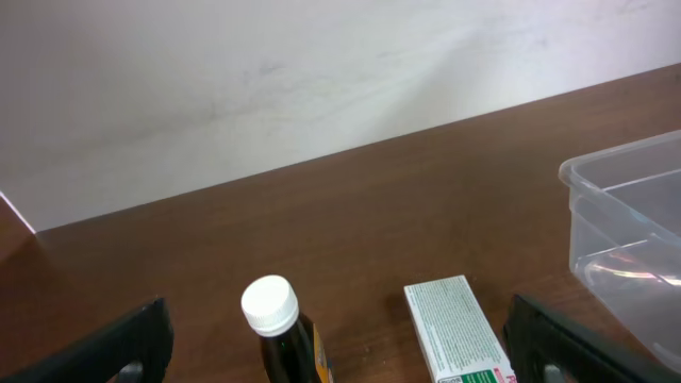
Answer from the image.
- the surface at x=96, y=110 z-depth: 57.2 cm
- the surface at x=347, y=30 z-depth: 55.1 cm
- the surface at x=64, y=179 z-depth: 62.3 cm
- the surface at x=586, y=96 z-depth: 60.1 cm
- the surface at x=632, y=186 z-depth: 26.9 cm
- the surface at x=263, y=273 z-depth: 39.7 cm
